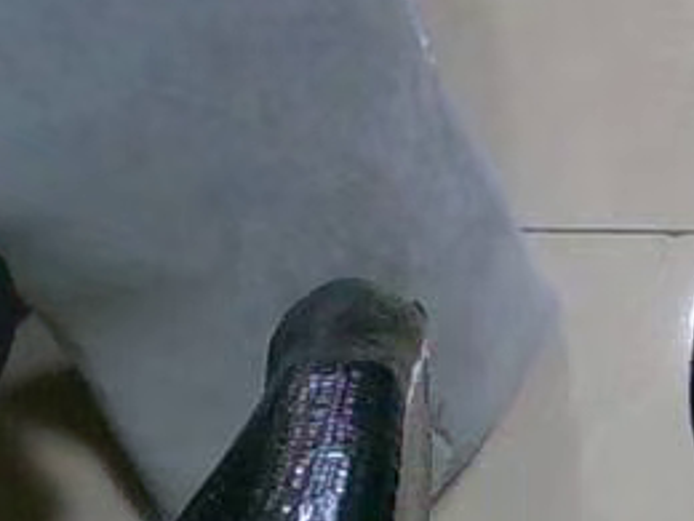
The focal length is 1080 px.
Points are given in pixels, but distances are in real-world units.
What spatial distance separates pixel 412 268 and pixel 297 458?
389 millimetres

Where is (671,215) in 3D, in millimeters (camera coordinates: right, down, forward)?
(200, -28, 654)

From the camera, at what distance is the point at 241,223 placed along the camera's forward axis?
399 mm

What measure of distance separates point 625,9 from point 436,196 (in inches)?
14.41

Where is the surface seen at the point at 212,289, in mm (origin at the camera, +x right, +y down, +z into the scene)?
(-48, 11, 406)

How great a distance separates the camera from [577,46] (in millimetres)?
728

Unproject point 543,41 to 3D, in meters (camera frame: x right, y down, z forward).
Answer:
(0.134, -0.150, 0.730)

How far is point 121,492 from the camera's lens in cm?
58.8

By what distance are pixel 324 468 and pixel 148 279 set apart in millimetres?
334

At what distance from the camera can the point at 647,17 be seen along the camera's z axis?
0.74 m

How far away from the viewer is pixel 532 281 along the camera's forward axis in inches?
22.23

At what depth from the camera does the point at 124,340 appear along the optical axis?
0.41 meters

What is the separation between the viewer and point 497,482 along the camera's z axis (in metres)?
0.56

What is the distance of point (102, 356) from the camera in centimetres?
40.9

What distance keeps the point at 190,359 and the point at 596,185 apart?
1.100 ft

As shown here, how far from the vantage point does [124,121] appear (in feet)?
1.18
